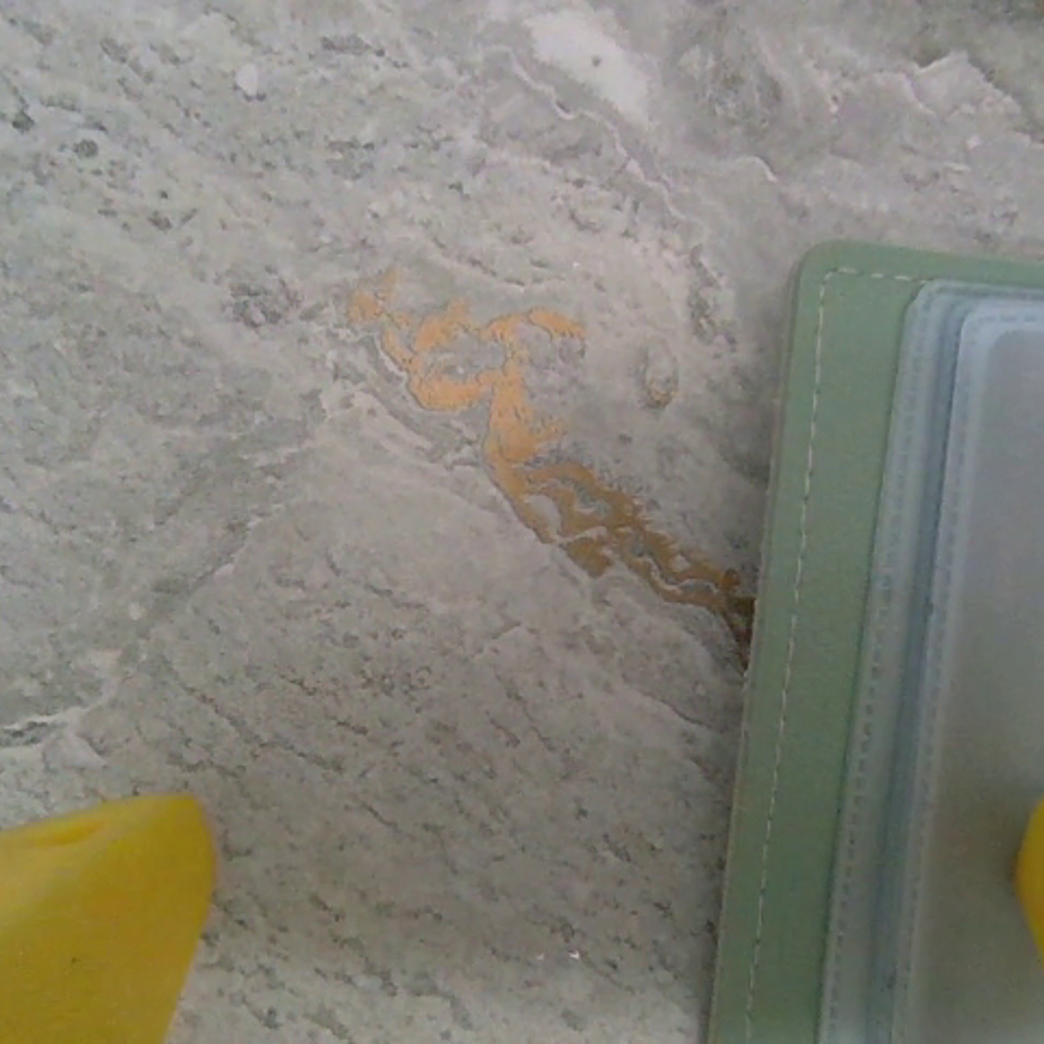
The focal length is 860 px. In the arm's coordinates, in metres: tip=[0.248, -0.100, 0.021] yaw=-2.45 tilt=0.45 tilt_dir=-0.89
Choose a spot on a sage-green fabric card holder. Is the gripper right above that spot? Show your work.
Sage-green fabric card holder: at (803, 958)
Going straight down, the gripper lands at: (616, 816)
Error right in the image ≈ 0.021 m
Error up in the image ≈ -0.015 m
Image right, in the arm's axes = (cos(yaw), sin(yaw)) = (cos(-2.45), sin(-2.45)) = (-0.770, -0.638)
Image up, in the arm's axes = (-sin(yaw), cos(yaw)) = (0.638, -0.770)
Move = error right × image right + error up × image up = 0.021 × (-0.770, -0.638) + (-0.015) × (0.638, -0.770) = (-0.026, -0.002) m
Target = tip + move = (0.248, -0.100) + (-0.026, -0.002) = (0.222, -0.102) m
Distance to move = √((-0.026)² + (-0.002)²) = 0.026 m
Lined up (within 0.02 m)? 0.026 ≥ 0.02, so no
